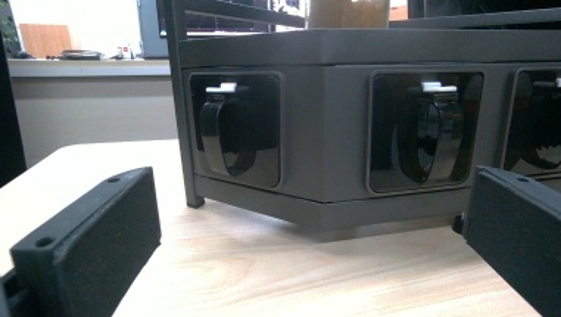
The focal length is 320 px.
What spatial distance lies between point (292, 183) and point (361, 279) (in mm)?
70

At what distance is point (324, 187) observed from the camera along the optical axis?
19.7 cm

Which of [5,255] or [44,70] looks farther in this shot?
[44,70]

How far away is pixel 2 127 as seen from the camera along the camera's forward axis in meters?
1.10

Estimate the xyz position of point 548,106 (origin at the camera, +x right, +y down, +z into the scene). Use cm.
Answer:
(17.5, -3.4, 20.7)

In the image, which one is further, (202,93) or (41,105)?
(41,105)

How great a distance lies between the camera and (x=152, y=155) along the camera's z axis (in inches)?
17.00

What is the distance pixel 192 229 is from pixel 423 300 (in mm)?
159

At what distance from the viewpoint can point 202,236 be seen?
229mm

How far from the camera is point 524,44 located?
0.20m

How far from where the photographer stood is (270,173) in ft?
0.70

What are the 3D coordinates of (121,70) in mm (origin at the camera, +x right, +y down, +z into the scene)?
(-718, -399, 1434)

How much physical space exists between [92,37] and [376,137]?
3.89 metres

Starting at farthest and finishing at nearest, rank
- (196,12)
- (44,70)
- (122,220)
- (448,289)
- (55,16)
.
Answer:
(55,16) > (44,70) > (196,12) > (448,289) > (122,220)

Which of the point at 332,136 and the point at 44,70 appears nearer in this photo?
the point at 332,136

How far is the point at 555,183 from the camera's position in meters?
0.23

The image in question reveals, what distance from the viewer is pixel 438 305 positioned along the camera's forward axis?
0.16m

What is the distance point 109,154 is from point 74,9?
11.999 ft

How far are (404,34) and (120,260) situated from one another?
182 mm

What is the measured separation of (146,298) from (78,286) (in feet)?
0.37

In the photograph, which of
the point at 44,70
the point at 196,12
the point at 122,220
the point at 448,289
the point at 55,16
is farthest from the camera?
the point at 55,16

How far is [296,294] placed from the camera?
17.0 centimetres

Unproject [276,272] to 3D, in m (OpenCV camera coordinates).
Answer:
(-0.003, 0.067, 0.189)
